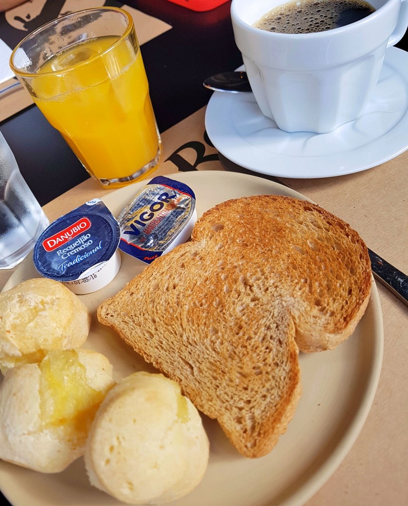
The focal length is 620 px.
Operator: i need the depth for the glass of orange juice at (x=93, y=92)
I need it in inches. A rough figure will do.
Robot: 13 in from the camera.
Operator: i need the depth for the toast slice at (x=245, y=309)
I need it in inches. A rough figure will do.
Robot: 11 in from the camera.
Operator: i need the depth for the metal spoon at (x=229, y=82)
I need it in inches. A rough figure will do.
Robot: 15 in from the camera.
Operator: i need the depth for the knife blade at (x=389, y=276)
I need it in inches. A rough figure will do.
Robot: 11 in from the camera.
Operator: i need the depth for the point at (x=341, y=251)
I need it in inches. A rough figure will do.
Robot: 12 in from the camera.
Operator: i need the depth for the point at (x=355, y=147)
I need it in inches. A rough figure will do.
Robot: 13 in from the camera.
